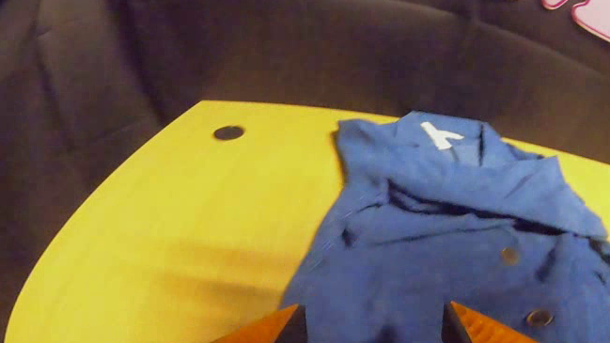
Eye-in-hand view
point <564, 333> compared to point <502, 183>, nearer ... point <564, 333>
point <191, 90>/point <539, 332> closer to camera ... point <539, 332>
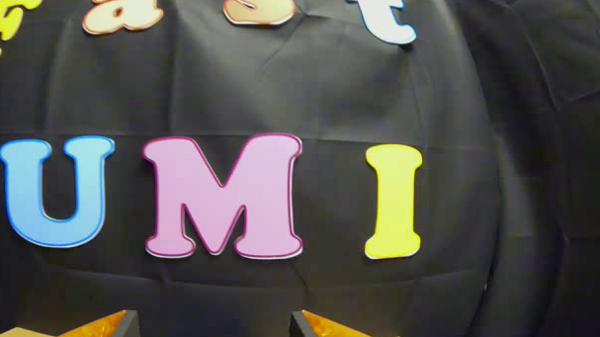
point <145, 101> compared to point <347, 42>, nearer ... point <145, 101>
